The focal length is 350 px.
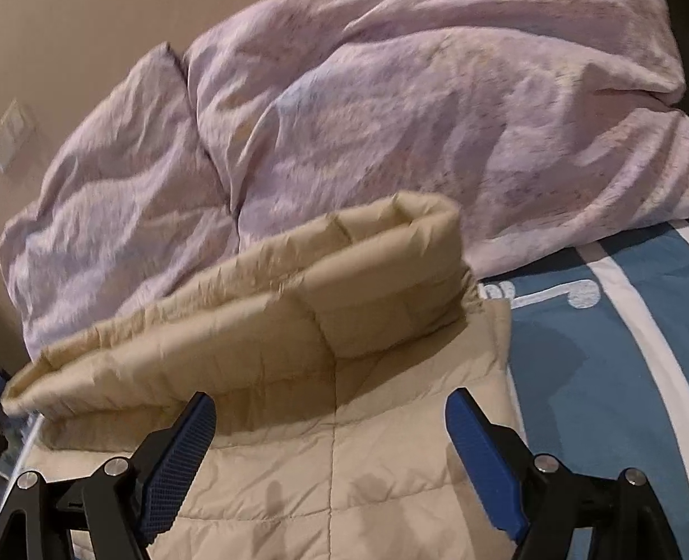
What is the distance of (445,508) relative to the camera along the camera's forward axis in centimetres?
11.3

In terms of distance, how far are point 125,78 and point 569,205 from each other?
21.44 inches

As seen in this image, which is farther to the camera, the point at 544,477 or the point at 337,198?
the point at 337,198

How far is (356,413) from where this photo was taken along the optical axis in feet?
0.56

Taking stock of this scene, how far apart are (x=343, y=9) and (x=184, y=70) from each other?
22.1 centimetres

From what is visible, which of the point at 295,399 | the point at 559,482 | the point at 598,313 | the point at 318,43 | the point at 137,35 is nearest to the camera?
the point at 559,482

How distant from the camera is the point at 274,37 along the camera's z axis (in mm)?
246

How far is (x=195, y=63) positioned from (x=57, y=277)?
1.345ft

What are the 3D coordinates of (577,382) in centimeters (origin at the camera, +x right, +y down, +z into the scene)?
(15.7, 6.5, 18.5)

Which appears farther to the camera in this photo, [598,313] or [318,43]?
[318,43]

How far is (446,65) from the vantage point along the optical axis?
0.21m

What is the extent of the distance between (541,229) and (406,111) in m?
0.15

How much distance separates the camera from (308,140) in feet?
0.90

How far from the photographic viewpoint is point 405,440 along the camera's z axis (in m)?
0.15

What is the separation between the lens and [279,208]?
324 millimetres

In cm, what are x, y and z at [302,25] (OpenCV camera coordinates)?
(-3.3, -22.2, 23.9)

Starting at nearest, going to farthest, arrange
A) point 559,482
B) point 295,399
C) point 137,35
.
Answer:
point 559,482
point 295,399
point 137,35

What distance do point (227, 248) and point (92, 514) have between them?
366mm

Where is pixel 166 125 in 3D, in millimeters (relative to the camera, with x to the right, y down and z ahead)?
(-205, -185, 338)

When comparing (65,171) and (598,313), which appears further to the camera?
(65,171)

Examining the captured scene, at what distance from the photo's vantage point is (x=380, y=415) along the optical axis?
164mm

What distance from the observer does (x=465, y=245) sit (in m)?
0.29

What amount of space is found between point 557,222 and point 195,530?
13.17 inches
